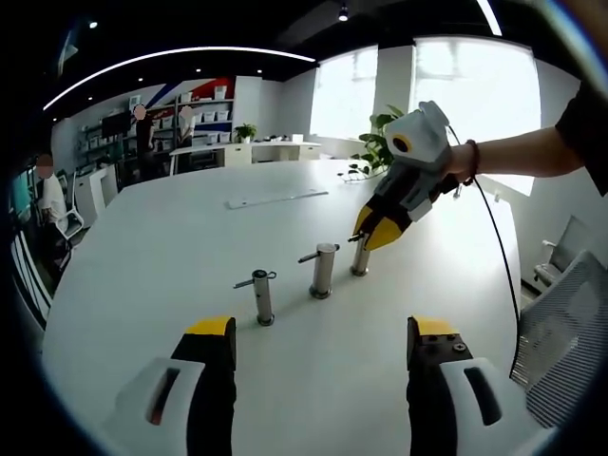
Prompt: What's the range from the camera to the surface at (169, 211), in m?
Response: Somewhere near 0.402 metres.

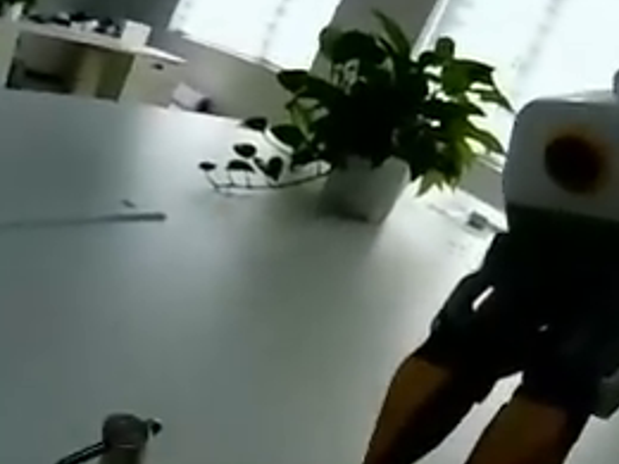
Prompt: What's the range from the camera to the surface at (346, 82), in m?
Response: Somewhere near 0.886 metres.

